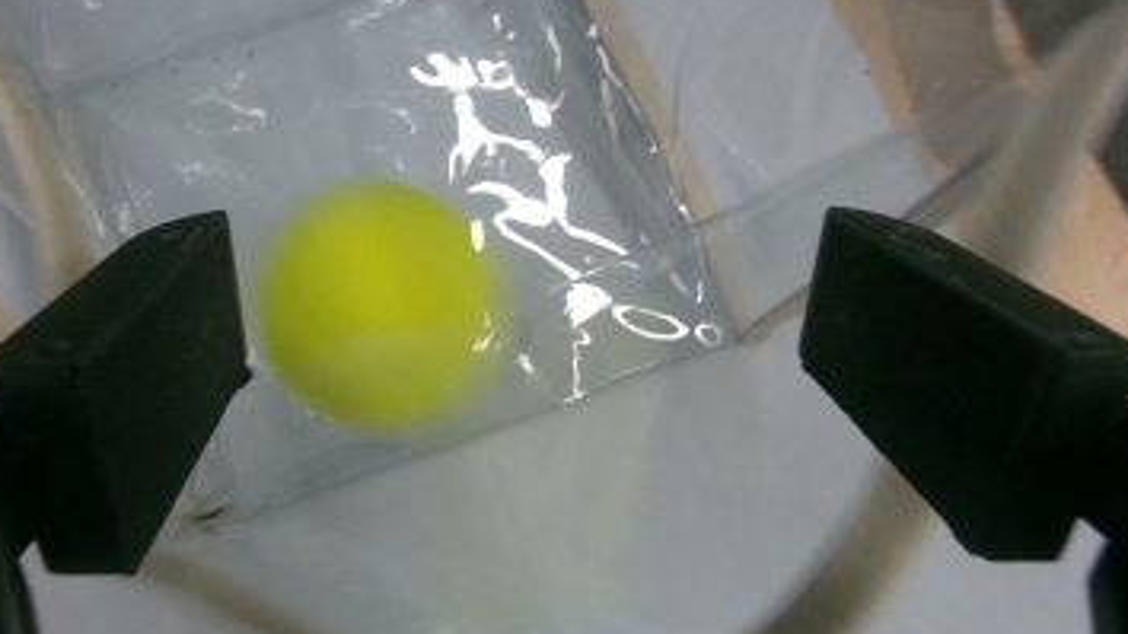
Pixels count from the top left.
* **estimated depth of the yellow tennis ball:** 28.6 centimeters
* **the yellow tennis ball breadth:** 9.8 centimeters
